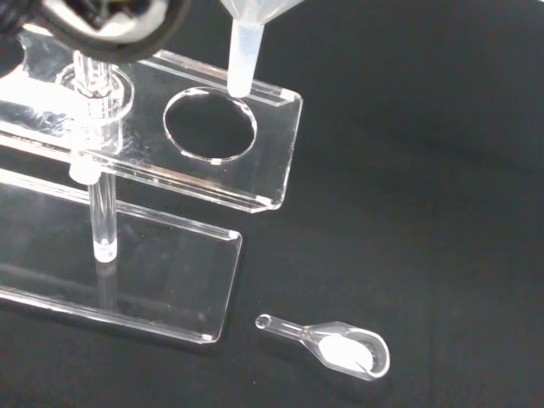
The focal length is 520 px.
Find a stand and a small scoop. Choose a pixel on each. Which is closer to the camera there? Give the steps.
Stand: at (212, 161), depth: about 24.5 cm
Small scoop: at (340, 347), depth: about 40.6 cm
Comparison: 24.5 < 40.6
Closer: stand
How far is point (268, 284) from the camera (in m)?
0.426
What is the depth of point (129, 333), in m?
0.380
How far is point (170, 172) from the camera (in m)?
0.239
